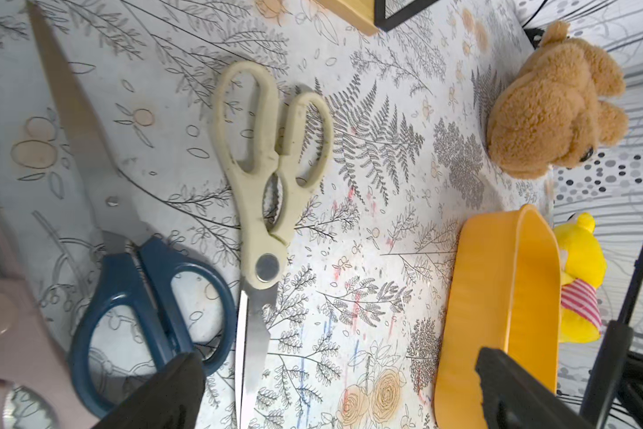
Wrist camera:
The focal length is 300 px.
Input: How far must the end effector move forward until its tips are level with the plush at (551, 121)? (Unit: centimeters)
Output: For the fingertips to be even with the plush at (551, 121), the arm must advance 27.4 centimeters.
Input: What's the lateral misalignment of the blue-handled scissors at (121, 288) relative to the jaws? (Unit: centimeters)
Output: To be in line with the blue-handled scissors at (121, 288), the fingertips should slide 8.9 centimeters to the left.
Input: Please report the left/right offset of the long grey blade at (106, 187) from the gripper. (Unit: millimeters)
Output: The lateral offset of the long grey blade at (106, 187) from the gripper fingertips is 99 millimeters to the left.
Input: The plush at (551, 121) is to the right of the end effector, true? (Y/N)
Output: Y
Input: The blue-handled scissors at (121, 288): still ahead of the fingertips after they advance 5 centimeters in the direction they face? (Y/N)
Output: N
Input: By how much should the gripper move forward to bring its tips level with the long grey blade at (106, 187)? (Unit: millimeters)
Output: Counting only the direction the gripper points, the long grey blade at (106, 187) is ahead of the jaw tips by 55 millimeters.
